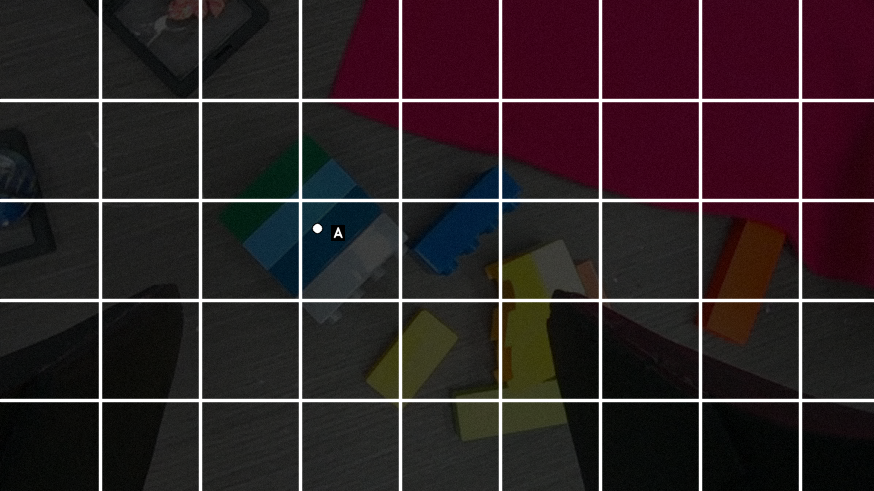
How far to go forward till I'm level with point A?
~0.123 metres.

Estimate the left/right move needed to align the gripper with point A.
Left by 0.025 metres.

